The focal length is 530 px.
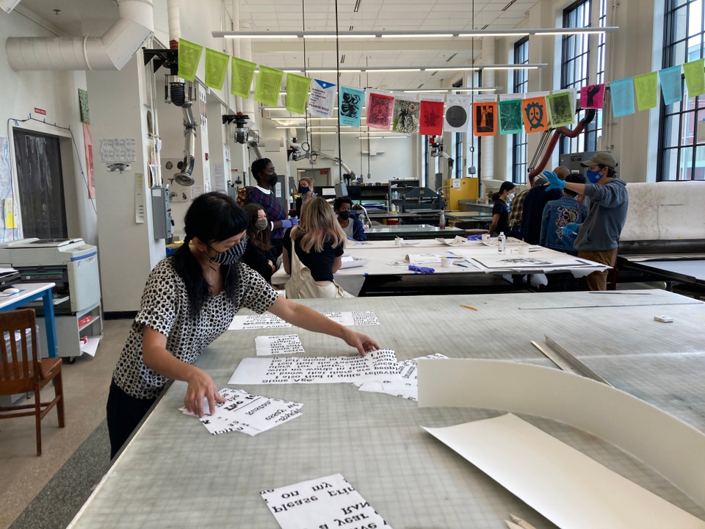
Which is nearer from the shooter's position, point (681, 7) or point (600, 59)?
point (681, 7)

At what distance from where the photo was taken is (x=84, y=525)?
0.81 metres

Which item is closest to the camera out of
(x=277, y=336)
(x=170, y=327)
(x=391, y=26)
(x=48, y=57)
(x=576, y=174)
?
(x=170, y=327)

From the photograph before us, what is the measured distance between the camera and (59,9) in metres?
4.79

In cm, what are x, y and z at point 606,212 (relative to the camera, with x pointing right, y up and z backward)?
(205, 42, -426)

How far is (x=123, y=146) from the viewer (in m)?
5.14

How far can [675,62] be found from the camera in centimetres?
694

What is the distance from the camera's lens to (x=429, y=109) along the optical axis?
6.41 metres

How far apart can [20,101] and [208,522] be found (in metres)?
4.84

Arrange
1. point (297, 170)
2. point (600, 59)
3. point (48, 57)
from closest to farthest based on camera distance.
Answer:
point (48, 57) < point (600, 59) < point (297, 170)

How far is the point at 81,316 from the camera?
13.7ft

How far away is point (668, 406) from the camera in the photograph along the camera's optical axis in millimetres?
1224

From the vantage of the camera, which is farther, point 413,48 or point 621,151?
point 413,48

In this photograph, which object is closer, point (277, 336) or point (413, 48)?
point (277, 336)

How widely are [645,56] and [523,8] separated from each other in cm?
355

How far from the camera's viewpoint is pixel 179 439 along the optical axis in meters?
1.10

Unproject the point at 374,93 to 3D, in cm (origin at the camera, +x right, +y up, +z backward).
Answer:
(26, 204, -630)

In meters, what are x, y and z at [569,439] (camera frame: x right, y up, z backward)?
(0.45, -0.37, -1.10)

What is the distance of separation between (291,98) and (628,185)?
137 inches

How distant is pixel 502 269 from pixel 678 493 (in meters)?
2.78

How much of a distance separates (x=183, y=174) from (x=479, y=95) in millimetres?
3656

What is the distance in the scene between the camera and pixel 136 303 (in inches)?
213

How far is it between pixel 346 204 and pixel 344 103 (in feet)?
4.51
